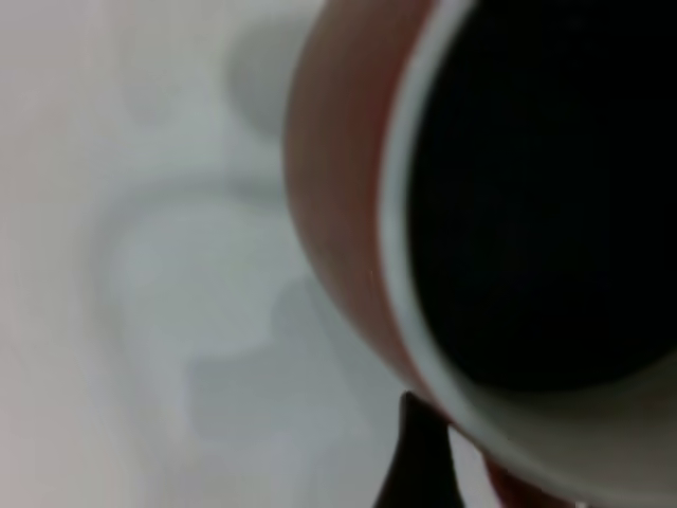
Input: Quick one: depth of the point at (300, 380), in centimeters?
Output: ~19.0 centimeters.
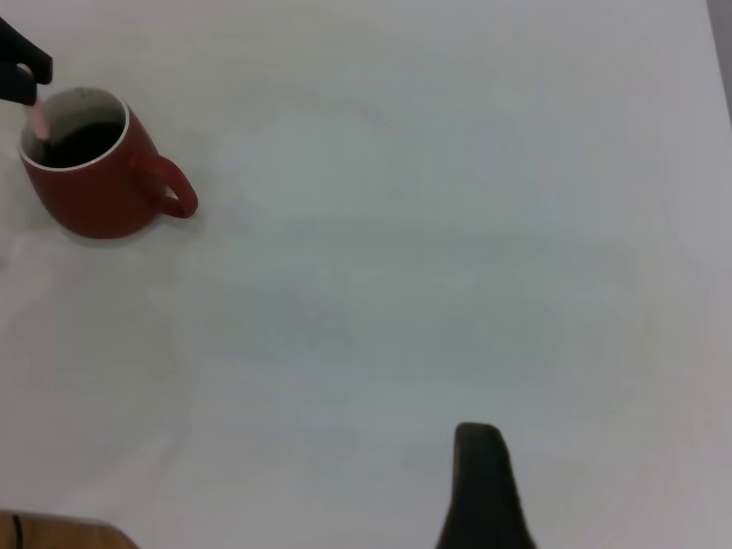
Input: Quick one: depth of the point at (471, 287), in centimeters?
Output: ~53.9 centimeters.
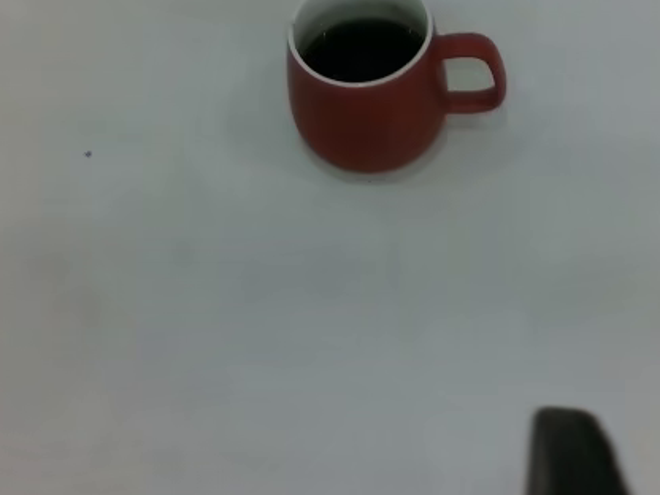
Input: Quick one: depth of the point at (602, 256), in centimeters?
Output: ~54.5 centimeters.
